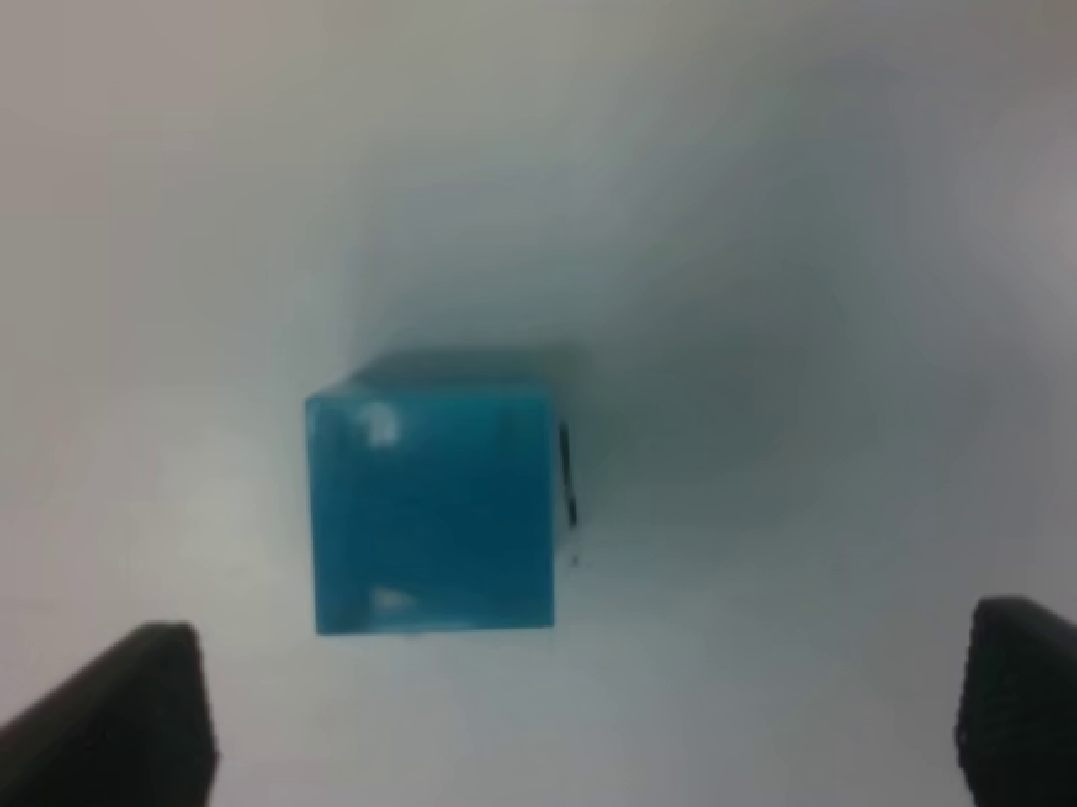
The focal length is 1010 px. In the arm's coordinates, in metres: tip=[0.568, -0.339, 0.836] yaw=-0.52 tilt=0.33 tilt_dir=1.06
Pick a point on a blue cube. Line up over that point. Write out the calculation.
Blue cube: pixel (433, 513)
Where the gripper would land: (564, 584)
Gap right in the image ≈ -0.021 m
Gap up in the image ≈ 0.012 m
Image right, in the arm's axes = (cos(yaw), sin(yaw)) = (cos(-0.52), sin(-0.52)) = (0.868, -0.497)
Image up, in the arm's axes = (-sin(yaw), cos(yaw)) = (0.497, 0.868)
Move = gap right · image right + gap up · image up = -0.021 · (0.868, -0.497) + 0.012 · (0.497, 0.868) = (-0.012, 0.021) m
New position = tip + move = (0.568, -0.339) + (-0.012, 0.021) = (0.556, -0.318) m
Length of the move = √((-0.012)² + 0.021²) = 0.024 m
Lined up before moving (within 0.02 m)? 0.024 ≥ 0.02, so no
